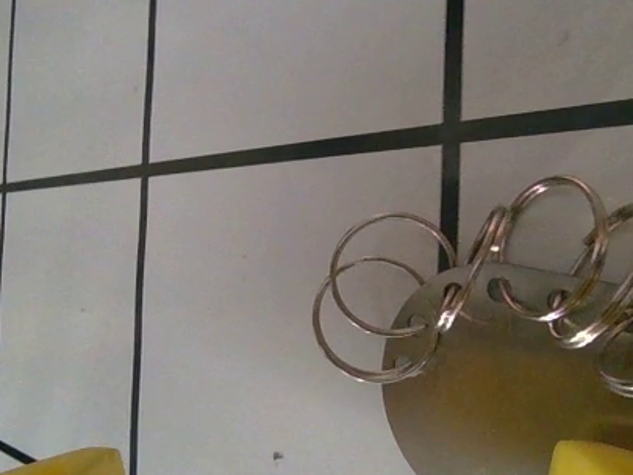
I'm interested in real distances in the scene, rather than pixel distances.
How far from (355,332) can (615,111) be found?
0.063 meters

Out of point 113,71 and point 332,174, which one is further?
point 113,71

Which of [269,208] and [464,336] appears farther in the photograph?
[269,208]

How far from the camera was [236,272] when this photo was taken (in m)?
0.151

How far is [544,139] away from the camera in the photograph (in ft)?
0.335

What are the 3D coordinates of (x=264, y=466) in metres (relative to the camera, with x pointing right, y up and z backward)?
(-0.012, -0.053, -0.141)

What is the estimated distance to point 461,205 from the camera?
0.112 metres

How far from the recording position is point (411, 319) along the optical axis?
0.381 feet

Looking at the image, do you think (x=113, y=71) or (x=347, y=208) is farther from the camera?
(x=113, y=71)

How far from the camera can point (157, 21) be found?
18.0 cm

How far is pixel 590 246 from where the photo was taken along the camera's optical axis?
0.096 metres

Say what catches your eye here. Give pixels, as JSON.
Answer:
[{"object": "keyring", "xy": [574, 335]}]

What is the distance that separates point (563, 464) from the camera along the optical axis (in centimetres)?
8.6

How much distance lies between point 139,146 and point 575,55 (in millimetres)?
125

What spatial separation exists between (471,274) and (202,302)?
0.077 meters

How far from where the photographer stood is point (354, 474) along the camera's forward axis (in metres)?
0.124

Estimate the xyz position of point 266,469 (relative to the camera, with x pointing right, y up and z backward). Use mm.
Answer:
(-11, -53, -141)

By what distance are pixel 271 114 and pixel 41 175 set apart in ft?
0.390
